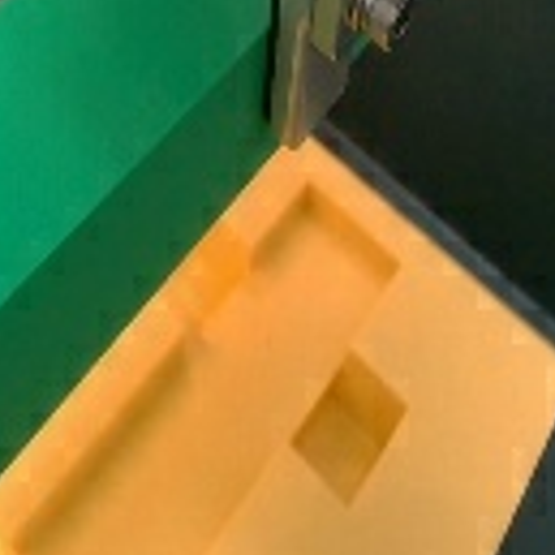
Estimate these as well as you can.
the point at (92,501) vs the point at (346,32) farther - the point at (92,501)
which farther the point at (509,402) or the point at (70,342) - the point at (509,402)
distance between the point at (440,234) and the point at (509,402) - 4 inches
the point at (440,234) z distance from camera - 13 inches
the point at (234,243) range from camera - 9 inches
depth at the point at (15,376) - 4 inches
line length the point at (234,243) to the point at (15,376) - 6 inches
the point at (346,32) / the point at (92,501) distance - 5 inches
